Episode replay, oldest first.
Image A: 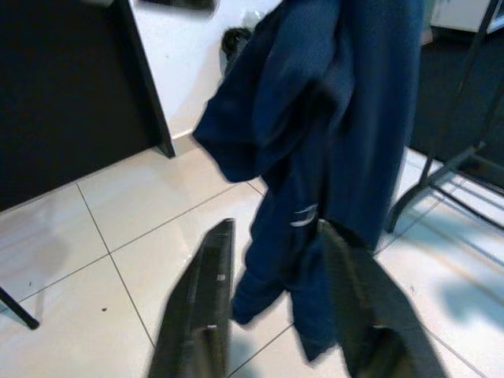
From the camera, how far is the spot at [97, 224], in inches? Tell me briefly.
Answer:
Looks like 44.9 inches.
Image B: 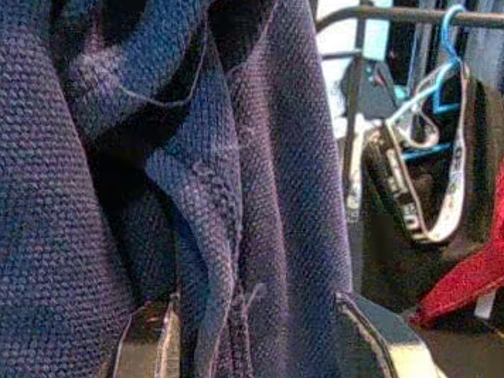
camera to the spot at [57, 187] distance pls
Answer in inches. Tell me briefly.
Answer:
Somewhere near 3.4 inches.
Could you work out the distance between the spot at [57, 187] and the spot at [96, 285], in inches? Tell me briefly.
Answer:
It comes to 0.7 inches.
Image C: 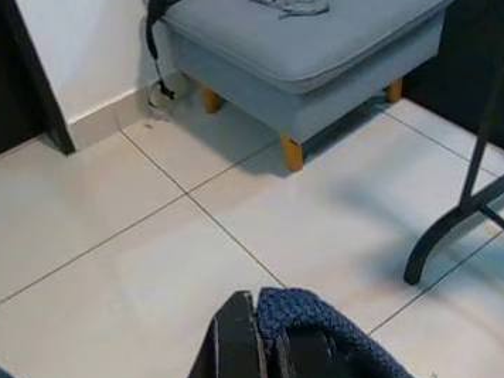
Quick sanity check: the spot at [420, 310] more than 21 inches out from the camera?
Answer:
Yes.
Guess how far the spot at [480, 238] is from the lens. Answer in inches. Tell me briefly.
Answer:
It's about 45.1 inches away.
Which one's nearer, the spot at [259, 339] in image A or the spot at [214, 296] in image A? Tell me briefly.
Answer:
The spot at [214, 296] in image A is in front.
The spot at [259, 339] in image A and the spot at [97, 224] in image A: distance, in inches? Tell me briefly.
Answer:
My estimate is 28.1 inches.
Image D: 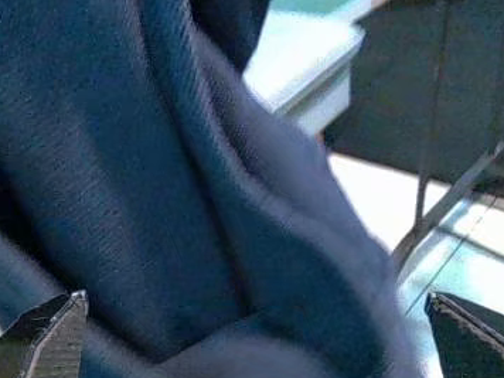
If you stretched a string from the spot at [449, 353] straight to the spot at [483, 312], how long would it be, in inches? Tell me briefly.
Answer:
Roughly 0.4 inches in a straight line.
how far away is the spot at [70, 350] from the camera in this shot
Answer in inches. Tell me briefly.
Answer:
It's 3.8 inches away.
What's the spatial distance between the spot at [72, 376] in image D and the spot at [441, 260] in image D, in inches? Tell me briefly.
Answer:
It comes to 39.4 inches.
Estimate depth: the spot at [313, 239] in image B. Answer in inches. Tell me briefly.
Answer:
Maybe 5.3 inches.
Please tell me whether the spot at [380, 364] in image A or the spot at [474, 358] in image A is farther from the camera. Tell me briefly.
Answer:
The spot at [474, 358] in image A is deeper.
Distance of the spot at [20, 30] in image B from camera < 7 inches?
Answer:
Yes.
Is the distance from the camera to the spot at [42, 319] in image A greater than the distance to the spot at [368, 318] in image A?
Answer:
Yes.
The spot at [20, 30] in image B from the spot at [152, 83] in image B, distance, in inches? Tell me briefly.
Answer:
0.8 inches or so.
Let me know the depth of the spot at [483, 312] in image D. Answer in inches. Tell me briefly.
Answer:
Depth: 4.1 inches.
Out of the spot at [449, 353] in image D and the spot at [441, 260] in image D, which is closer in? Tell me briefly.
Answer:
The spot at [449, 353] in image D is nearer.
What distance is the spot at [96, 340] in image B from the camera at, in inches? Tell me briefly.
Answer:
Maybe 3.6 inches.
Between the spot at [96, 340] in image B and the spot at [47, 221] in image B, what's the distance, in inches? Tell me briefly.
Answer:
Estimated: 0.8 inches.
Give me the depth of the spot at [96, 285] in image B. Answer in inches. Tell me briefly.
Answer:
Looks like 3.6 inches.
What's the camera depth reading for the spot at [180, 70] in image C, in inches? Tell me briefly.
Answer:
Depth: 55.4 inches.
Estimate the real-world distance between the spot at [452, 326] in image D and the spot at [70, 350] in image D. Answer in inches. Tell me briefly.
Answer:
I'd say 2.7 inches.
